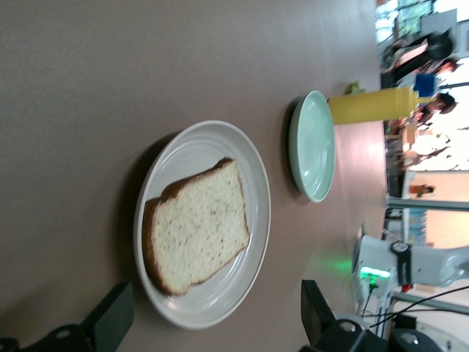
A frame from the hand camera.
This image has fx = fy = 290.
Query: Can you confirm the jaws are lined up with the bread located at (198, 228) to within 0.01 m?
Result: No
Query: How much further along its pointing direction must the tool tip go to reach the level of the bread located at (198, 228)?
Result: About 11 cm
